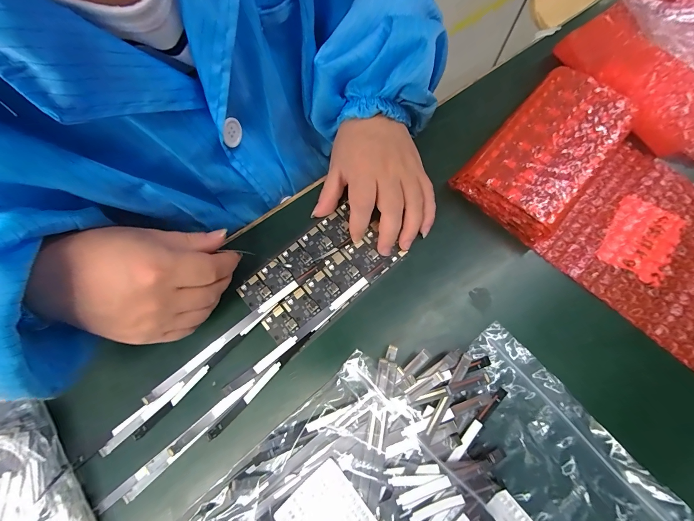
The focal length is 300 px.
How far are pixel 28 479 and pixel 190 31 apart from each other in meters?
0.31

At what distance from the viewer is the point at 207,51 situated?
0.534 feet

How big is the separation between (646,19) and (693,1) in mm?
67

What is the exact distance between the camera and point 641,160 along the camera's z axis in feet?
0.89

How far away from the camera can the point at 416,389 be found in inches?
8.35

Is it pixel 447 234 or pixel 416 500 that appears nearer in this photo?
pixel 416 500

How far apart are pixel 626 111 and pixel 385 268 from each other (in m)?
0.24

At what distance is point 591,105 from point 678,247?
0.14 metres

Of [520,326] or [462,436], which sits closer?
[462,436]

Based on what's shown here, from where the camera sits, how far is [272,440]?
212mm

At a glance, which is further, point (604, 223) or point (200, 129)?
point (604, 223)

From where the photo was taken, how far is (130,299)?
0.18m

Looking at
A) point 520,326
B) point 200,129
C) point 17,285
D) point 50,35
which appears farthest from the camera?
point 520,326

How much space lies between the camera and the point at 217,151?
216 mm

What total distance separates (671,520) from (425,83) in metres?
0.34

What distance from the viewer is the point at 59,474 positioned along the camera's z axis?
209mm

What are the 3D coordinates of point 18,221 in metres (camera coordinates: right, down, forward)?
(-0.163, -0.019, 0.148)

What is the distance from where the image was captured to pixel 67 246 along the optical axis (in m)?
0.17

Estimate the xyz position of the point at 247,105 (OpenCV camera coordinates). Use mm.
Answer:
(-72, -113, 217)

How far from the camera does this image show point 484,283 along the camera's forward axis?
0.25 meters

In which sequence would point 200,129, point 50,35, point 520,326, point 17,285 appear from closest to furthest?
point 50,35 → point 17,285 → point 200,129 → point 520,326

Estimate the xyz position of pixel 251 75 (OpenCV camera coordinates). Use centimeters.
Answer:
(-6.3, -12.3, 19.9)

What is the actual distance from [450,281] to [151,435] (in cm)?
26.2
